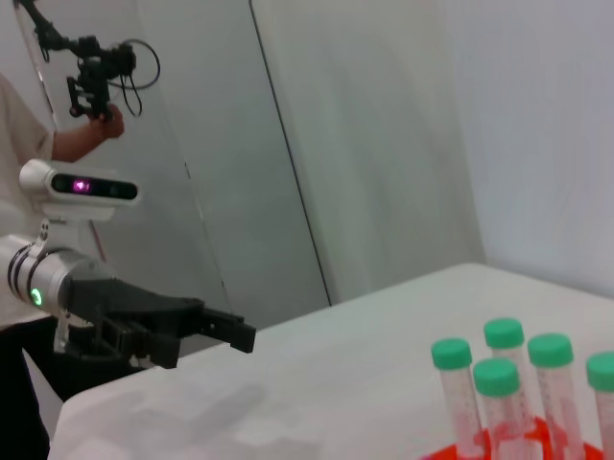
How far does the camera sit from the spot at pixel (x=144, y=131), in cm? Roughly 199.6 centimetres.
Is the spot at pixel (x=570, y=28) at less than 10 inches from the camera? No.
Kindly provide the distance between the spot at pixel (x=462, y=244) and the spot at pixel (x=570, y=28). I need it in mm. Approximately 467 millimetres.
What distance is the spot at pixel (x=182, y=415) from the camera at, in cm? The spot at pixel (x=182, y=415) sits about 63.1 centimetres away.
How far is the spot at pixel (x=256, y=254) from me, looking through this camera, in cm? It's about 212.7 centimetres away.
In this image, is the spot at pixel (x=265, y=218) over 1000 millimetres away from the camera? Yes.
